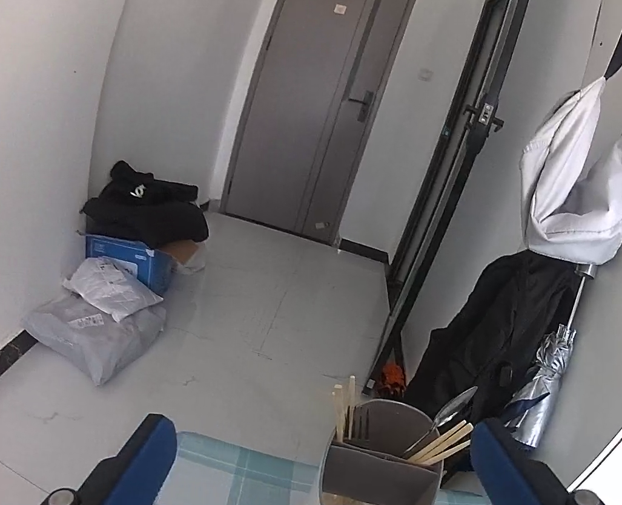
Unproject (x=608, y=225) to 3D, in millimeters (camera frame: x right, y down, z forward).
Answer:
(407, -59, 398)

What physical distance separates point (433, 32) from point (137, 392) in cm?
254.6

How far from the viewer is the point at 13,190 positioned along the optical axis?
2.539 feet

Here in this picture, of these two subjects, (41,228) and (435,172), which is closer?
(41,228)

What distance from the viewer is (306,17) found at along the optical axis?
2172 millimetres

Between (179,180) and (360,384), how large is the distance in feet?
4.853

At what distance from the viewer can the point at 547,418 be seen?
17.69 inches

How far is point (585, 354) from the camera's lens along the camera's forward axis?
44.4 cm

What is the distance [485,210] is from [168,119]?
1.429 metres

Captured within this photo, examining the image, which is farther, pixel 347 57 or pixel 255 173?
pixel 255 173

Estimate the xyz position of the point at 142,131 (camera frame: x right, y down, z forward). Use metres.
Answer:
(-0.717, -0.548, 1.440)

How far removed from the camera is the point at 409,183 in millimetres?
2440

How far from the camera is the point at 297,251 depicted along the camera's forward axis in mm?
2389

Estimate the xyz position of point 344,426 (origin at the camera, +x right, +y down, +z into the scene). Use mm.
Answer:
(29, 152, 303)

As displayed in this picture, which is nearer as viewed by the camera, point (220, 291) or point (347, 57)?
point (220, 291)

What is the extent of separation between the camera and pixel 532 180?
1.535 ft

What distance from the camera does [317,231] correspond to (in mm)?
2669

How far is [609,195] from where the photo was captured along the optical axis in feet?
1.323

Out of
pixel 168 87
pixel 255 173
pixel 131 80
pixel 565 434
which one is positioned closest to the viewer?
pixel 565 434

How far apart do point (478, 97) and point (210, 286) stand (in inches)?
52.21

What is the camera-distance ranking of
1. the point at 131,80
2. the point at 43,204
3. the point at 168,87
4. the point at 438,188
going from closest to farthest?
the point at 43,204 < the point at 131,80 < the point at 168,87 < the point at 438,188

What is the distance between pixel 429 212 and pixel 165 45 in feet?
5.229

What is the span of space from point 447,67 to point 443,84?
0.415 feet
